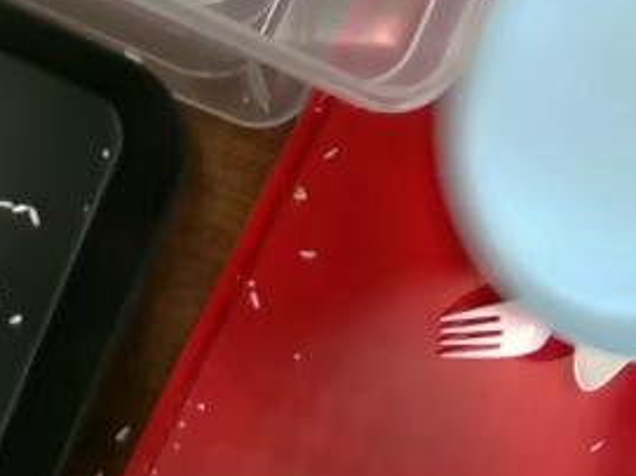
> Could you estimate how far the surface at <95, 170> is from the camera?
It's 24.4 centimeters away.
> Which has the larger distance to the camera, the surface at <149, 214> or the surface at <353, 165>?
The surface at <353, 165>, it's more distant.
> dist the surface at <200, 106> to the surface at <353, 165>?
~6.2 centimeters
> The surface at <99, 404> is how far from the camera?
Estimated at 26.0 centimeters.
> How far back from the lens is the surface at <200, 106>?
Looks like 25.4 centimeters.
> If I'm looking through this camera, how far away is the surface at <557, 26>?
Roughly 27.7 centimeters.
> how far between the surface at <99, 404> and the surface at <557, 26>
The distance is about 21.0 centimeters.
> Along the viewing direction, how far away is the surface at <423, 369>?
31.6 centimeters from the camera.
